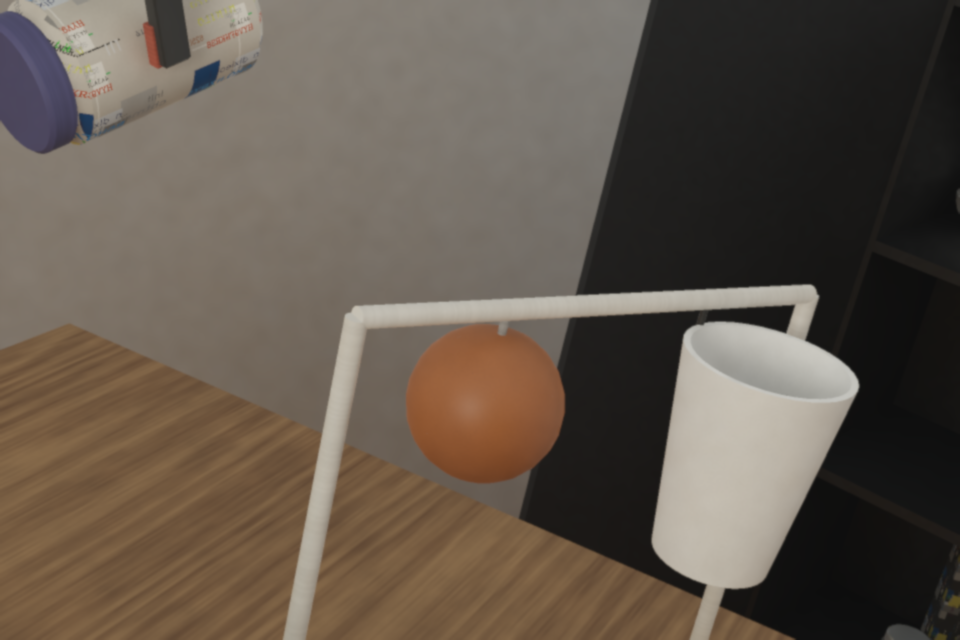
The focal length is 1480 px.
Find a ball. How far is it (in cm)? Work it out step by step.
Pixel: (485, 403)
Edge pixels: (485, 324), (485, 483)
Span in pixels = 483 − 324 = 159 px
True span ≈ 6.5 cm
Depth = focal length × true span / span in pixels = 1480 × 6.5 / 159 = 60.5 cm
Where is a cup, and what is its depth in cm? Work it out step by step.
Pixel: (743, 448)
Edge pixels: (671, 566), (784, 334)
Span in pixels = √((784 − 671)² + (566 − 334)²) = 258 px
True span ≈ 11.7 cm
Depth = focal length × true span / span in pixels = 1480 × 11.7 / 258 = 67.1 cm
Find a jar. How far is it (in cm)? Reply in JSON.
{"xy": [107, 66], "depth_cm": 66.3}
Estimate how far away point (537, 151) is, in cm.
265.2
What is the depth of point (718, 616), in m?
1.041
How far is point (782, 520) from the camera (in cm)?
64.3
